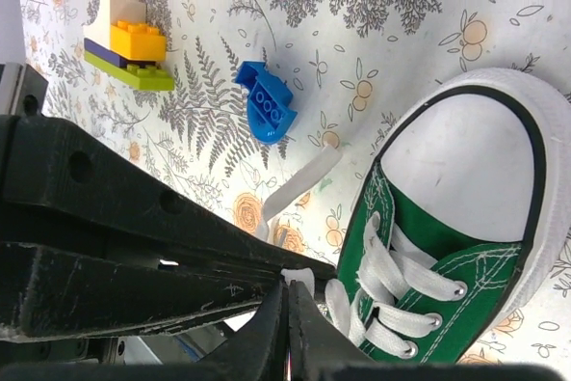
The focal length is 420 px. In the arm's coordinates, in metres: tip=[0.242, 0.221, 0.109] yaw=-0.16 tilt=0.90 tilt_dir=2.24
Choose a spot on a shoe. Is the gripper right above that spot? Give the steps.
Shoe: at (467, 202)
Spot straight below the gripper: (370, 250)
Offset right in the image ≈ 0.036 m
Offset up in the image ≈ 0.025 m
Image right, in the arm's axes = (cos(yaw), sin(yaw)) = (cos(-0.16), sin(-0.16)) = (0.987, -0.159)
Image up, in the arm's axes = (-sin(yaw), cos(yaw)) = (0.159, 0.987)
Move = offset right * image right + offset up * image up = 0.036 * (0.987, -0.159) + 0.025 * (0.159, 0.987) = (0.040, 0.019) m
Target = tip + move = (0.242, 0.221) + (0.040, 0.019) = (0.282, 0.240) m
Length of the move = sqrt(0.040^2 + 0.019^2) = 0.044 m
Lined up (within 0.02 m)? 0.044 >= 0.02, so no
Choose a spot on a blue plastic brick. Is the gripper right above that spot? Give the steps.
Blue plastic brick: at (272, 116)
Spot straight below the gripper: (370, 250)
Offset right in the image ≈ -0.093 m
Offset up in the image ≈ 0.054 m
Image right, in the arm's axes = (cos(yaw), sin(yaw)) = (cos(-0.16), sin(-0.16)) = (0.987, -0.159)
Image up, in the arm's axes = (-sin(yaw), cos(yaw)) = (0.159, 0.987)
Move = offset right * image right + offset up * image up = -0.093 * (0.987, -0.159) + 0.054 * (0.159, 0.987) = (-0.083, 0.068) m
Target = tip + move = (0.242, 0.221) + (-0.083, 0.068) = (0.159, 0.289) m
Length of the move = sqrt((-0.083)^2 + 0.068^2) = 0.107 m
Lined up (within 0.02 m)? 0.107 >= 0.02, so no
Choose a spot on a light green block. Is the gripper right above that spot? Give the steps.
Light green block: at (142, 77)
Spot straight below the gripper: (370, 250)
Offset right in the image ≈ -0.229 m
Offset up in the image ≈ 0.082 m
Image right, in the arm's axes = (cos(yaw), sin(yaw)) = (cos(-0.16), sin(-0.16)) = (0.987, -0.159)
Image up, in the arm's axes = (-sin(yaw), cos(yaw)) = (0.159, 0.987)
Move = offset right * image right + offset up * image up = -0.229 * (0.987, -0.159) + 0.082 * (0.159, 0.987) = (-0.213, 0.117) m
Target = tip + move = (0.242, 0.221) + (-0.213, 0.117) = (0.029, 0.338) m
Length of the move = sqrt((-0.213)^2 + 0.117^2) = 0.243 m
Lined up (within 0.02 m)? 0.243 >= 0.02, so no
